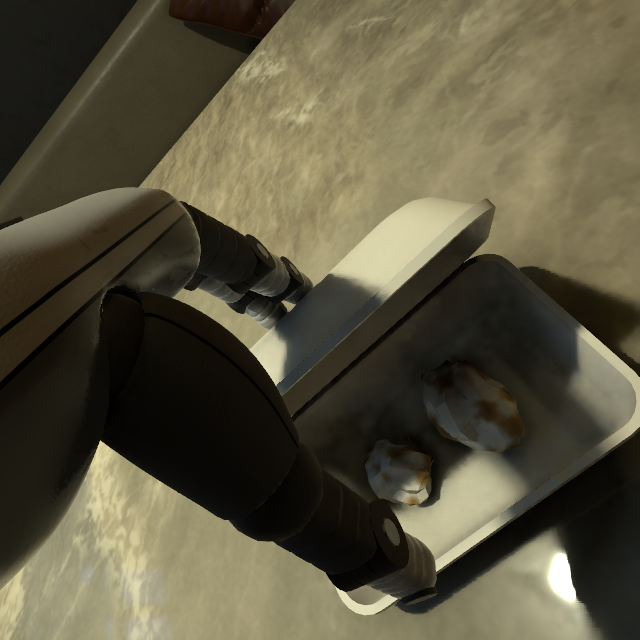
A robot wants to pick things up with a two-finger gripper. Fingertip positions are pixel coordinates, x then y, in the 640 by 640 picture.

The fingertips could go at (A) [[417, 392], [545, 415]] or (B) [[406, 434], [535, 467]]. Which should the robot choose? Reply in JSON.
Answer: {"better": "A", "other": "slips"}

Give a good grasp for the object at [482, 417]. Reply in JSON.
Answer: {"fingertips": [[455, 463], [494, 354]]}

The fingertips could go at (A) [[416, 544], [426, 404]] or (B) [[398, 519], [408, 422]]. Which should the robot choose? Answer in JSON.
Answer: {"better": "B", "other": "blocked"}

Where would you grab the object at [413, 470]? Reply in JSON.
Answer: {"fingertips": [[406, 423], [407, 520]]}

